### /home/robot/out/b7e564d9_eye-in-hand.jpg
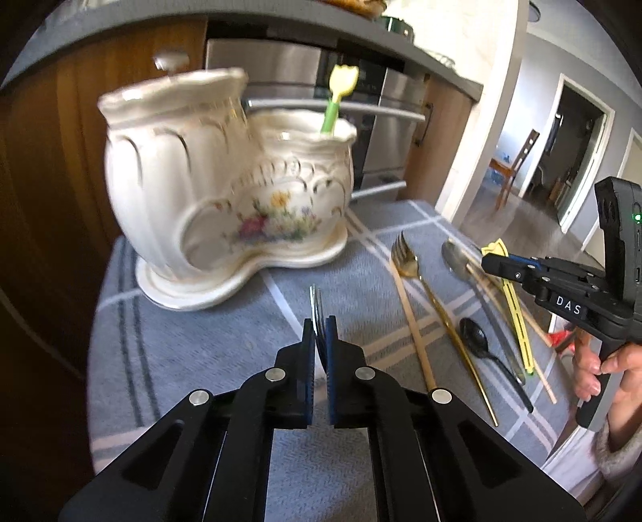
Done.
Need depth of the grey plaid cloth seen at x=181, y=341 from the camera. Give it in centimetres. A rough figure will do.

approx. 15 centimetres

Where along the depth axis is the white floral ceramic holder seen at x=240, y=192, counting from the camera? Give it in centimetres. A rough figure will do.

approx. 12 centimetres

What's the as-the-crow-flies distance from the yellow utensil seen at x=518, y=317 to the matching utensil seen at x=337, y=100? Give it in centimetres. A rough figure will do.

approx. 24 centimetres

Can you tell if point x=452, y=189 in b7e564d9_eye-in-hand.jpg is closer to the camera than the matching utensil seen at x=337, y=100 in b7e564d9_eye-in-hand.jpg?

no

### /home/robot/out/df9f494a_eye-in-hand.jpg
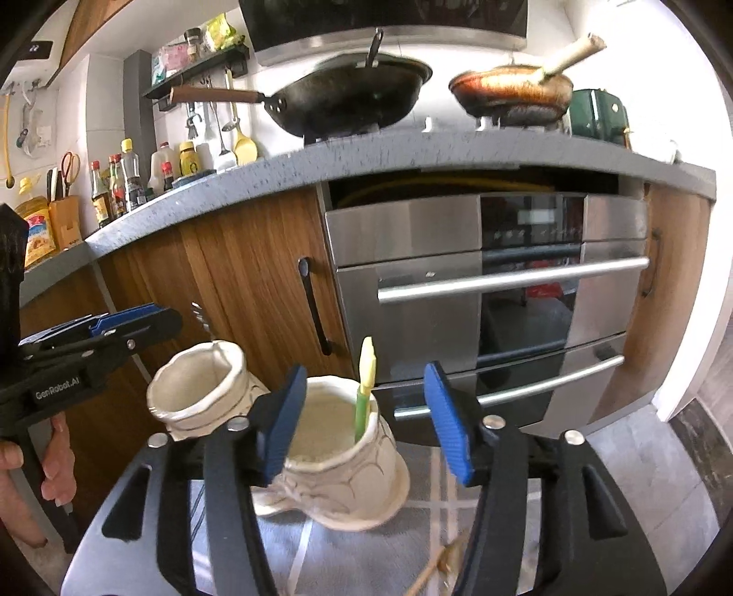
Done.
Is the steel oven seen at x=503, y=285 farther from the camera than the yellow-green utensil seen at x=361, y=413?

yes

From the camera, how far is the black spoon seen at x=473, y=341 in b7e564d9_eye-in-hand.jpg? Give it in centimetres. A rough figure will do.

approx. 17 centimetres

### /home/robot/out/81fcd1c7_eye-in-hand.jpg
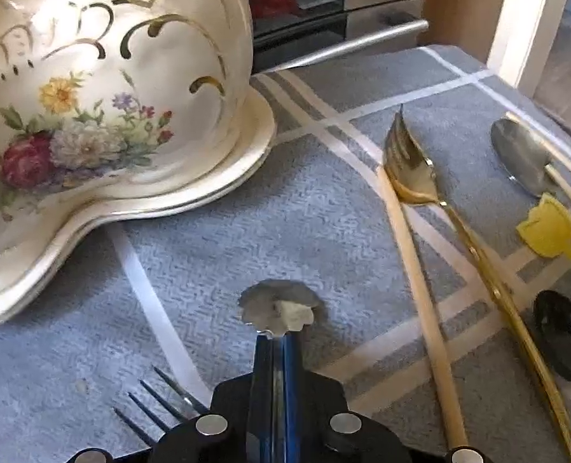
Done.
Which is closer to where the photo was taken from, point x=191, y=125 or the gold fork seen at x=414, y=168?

point x=191, y=125

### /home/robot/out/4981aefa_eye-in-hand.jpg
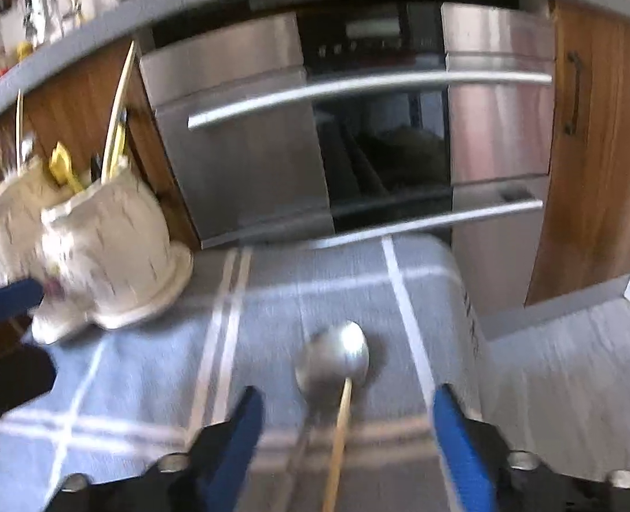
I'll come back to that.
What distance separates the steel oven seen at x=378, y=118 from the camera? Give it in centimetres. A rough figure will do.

approx. 46 centimetres

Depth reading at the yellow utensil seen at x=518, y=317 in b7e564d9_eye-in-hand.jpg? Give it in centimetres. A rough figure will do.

approx. 16 centimetres

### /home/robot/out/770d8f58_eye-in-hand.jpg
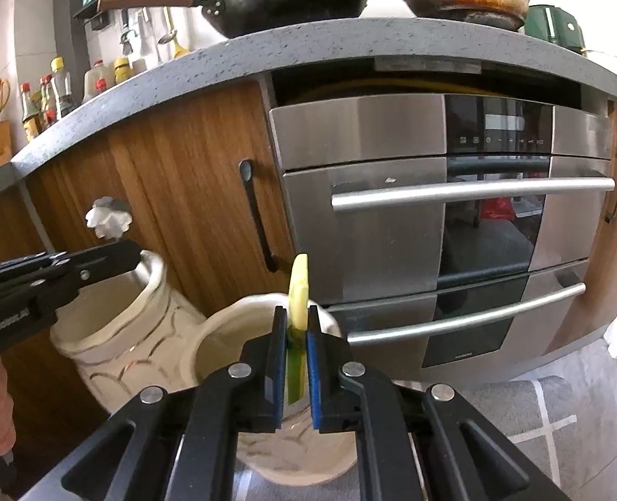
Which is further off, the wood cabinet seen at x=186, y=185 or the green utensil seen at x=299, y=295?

the wood cabinet

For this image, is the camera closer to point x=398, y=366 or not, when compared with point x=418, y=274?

no

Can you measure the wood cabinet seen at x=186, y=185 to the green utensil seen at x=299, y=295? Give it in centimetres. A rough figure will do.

approx. 29 centimetres

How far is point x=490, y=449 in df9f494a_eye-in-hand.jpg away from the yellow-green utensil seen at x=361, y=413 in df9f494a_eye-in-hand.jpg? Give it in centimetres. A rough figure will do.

approx. 11 centimetres

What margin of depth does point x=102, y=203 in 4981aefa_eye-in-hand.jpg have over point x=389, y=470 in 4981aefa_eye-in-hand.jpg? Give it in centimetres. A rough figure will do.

approx. 7 centimetres

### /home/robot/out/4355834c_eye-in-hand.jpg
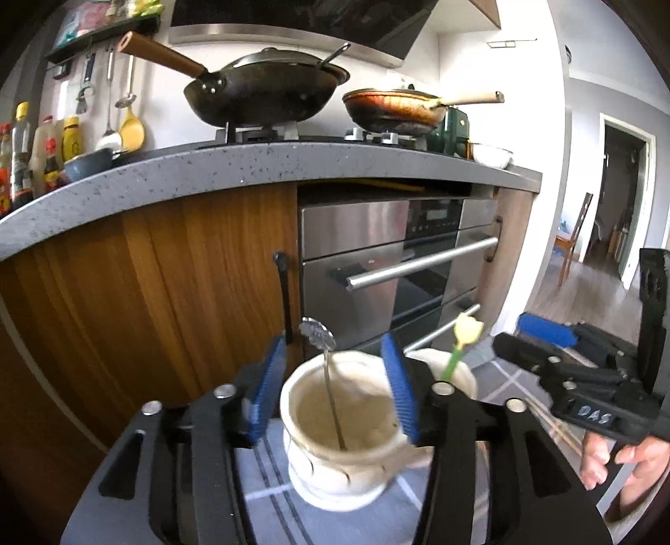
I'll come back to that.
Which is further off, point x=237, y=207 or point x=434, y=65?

point x=434, y=65

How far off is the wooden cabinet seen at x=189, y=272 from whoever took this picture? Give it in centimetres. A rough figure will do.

approx. 27 centimetres

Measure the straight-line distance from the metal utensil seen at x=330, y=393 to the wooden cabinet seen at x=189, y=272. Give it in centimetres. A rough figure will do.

approx. 22 centimetres

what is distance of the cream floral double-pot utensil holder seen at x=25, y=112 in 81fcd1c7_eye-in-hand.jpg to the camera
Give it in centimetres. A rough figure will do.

approx. 9 centimetres

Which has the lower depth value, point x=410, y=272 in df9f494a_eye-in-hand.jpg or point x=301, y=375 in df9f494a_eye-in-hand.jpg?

point x=301, y=375 in df9f494a_eye-in-hand.jpg

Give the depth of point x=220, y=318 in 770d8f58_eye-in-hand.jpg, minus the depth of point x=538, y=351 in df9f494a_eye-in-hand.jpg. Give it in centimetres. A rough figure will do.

-29 centimetres

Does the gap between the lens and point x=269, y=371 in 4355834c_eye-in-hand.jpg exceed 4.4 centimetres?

yes

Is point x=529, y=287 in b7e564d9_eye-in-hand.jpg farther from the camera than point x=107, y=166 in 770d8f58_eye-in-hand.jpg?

no

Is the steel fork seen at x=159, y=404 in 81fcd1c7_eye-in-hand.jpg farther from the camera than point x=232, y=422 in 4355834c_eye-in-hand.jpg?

yes

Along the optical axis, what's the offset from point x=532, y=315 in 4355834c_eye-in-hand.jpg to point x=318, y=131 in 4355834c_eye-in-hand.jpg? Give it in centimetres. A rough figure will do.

approx. 66 centimetres

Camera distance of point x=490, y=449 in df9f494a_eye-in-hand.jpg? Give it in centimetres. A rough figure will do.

approx. 7 centimetres

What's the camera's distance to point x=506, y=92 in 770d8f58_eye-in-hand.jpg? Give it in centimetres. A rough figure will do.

approx. 28 centimetres

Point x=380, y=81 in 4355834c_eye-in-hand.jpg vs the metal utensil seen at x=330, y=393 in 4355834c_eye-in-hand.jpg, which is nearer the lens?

the metal utensil seen at x=330, y=393 in 4355834c_eye-in-hand.jpg

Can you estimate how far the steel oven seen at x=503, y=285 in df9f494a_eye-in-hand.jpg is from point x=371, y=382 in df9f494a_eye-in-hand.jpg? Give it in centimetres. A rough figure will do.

approx. 26 centimetres

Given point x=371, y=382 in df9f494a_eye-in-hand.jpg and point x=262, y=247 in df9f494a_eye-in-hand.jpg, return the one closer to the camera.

point x=371, y=382 in df9f494a_eye-in-hand.jpg

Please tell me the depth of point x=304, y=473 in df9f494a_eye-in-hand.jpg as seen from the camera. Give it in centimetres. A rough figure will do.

approx. 14 centimetres

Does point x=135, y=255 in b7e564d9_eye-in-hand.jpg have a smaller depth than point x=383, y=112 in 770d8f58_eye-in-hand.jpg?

yes

